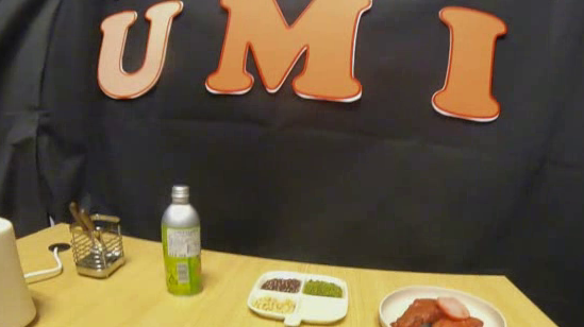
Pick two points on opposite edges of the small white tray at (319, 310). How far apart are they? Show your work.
True span: about 15.6 cm
Edge pixels: (249, 294), (347, 306)
Span in pixels = sqrt((347 - 249)^2 + (306 - 294)^2) = 99 px
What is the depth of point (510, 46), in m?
0.640
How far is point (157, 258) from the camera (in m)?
0.627
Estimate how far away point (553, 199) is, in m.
0.708
